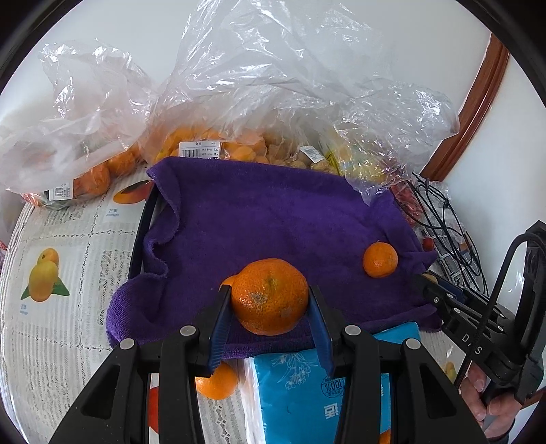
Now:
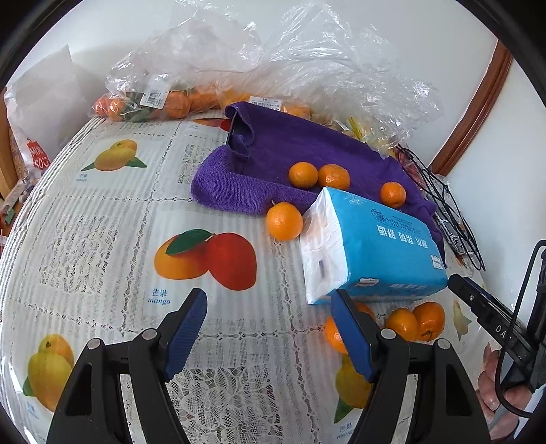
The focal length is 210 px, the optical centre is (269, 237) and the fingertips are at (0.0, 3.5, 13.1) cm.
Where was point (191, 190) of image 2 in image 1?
[109, 342]
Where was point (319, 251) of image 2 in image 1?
[251, 425]
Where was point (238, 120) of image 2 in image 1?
[158, 194]
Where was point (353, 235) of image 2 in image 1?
[280, 442]
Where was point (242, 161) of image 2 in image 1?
[162, 280]
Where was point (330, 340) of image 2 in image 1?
out of view
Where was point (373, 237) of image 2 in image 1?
[315, 429]
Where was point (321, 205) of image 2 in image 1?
[251, 374]
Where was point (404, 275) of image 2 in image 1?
out of view
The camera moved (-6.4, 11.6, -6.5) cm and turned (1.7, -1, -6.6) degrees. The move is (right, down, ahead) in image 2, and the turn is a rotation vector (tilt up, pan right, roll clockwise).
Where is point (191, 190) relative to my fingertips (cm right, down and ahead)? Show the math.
Same point in image 1: (109, 342)
Lens distortion: too large to triangulate
Depth by eye ≈ 18.2 cm
Right of the camera ≈ -7.2 cm
Down from the camera ≈ -4.3 cm
Offset = (right, down, depth) - fingertips = (-7.2, -4.3, 18.2) - (0.0, 3.5, 13.1) = (-7.2, -7.8, 5.1) cm
Would the fingertips close on that exact spot? no
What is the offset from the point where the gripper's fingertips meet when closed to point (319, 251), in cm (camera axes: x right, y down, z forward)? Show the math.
Same point in image 1: (251, 425)
Lens distortion: too large to triangulate
Depth by eye ≈ 16.1 cm
Right of the camera ≈ 4.0 cm
Down from the camera ≈ 1.1 cm
Offset = (right, down, depth) - fingertips = (4.0, 1.1, 16.1) - (0.0, 3.5, 13.1) = (4.0, -2.4, 3.0) cm
Would the fingertips close on that exact spot? no
